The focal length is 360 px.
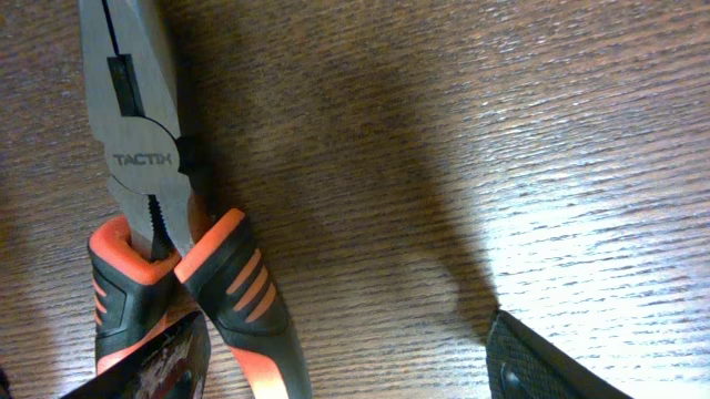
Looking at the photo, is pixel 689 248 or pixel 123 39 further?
pixel 689 248

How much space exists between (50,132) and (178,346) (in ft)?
0.199

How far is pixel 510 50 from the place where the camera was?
75 millimetres

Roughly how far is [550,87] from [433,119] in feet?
0.085

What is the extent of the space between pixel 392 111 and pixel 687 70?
2.43 inches

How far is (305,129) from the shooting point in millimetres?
83

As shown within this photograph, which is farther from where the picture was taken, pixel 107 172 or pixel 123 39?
pixel 107 172

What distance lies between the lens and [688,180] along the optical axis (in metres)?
0.082

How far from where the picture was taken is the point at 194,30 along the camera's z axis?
3.05 inches

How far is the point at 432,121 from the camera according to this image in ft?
0.265

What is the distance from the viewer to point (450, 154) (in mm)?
83

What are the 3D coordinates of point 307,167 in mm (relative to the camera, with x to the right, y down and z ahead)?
(-10, -7, 86)

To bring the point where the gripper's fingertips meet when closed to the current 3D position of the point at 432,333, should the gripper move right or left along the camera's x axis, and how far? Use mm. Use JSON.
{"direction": "right", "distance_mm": 22}

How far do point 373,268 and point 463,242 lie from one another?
0.078 ft

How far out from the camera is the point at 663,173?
0.082m

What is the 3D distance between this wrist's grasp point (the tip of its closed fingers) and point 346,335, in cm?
0.7

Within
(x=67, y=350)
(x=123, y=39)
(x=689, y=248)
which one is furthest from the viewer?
(x=67, y=350)

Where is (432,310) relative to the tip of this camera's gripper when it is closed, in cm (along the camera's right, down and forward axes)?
(2.2, -0.5, 0.2)

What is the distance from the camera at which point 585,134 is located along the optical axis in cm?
8.0

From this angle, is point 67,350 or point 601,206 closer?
point 601,206

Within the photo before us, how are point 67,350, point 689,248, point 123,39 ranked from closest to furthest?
point 123,39 → point 689,248 → point 67,350

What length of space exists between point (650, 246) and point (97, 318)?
136 millimetres

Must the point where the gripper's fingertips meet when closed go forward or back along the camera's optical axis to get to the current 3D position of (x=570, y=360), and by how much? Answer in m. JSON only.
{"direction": "back", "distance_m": 0.027}

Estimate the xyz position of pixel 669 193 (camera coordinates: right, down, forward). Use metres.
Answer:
(0.074, -0.001, 0.083)

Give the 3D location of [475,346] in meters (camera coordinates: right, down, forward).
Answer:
(0.034, 0.041, 0.099)

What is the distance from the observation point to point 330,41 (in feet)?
0.253

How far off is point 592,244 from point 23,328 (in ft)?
0.528
